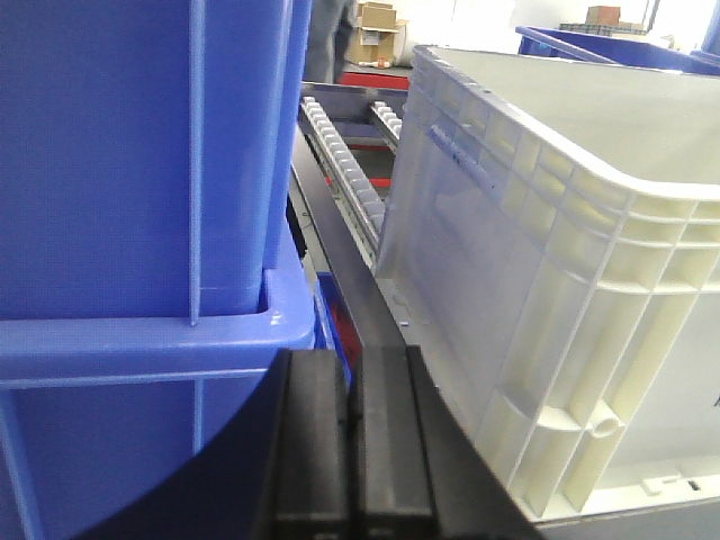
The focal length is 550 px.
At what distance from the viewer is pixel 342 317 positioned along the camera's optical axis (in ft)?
1.63

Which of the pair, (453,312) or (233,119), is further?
(453,312)

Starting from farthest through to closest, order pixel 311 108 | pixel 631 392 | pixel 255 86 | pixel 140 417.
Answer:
pixel 311 108, pixel 631 392, pixel 140 417, pixel 255 86

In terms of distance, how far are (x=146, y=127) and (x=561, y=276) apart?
7.88 inches

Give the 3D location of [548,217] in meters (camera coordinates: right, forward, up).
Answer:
(0.100, 0.277, 0.013)

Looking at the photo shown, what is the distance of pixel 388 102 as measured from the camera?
3.699 ft

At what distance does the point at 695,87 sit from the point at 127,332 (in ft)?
1.82

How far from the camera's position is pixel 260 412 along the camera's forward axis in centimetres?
9.0

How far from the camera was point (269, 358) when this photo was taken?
0.20 metres

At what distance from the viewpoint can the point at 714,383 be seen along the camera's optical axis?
326mm

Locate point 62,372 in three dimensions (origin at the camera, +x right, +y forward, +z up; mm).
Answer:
(-97, 189, -44)

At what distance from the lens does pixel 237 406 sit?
23.0cm

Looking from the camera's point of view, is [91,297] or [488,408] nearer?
[91,297]

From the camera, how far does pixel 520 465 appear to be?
1.070 ft

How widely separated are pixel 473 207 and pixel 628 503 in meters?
0.21

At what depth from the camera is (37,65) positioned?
15.7 centimetres

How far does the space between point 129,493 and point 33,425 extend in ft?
0.18

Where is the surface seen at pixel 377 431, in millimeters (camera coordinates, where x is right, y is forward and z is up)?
(5, 85, -28)

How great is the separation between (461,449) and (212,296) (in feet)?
0.46

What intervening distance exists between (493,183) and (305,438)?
0.27 m

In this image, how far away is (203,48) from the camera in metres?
0.16

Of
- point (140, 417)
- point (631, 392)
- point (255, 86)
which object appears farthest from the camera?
point (631, 392)

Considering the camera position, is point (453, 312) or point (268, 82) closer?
point (268, 82)
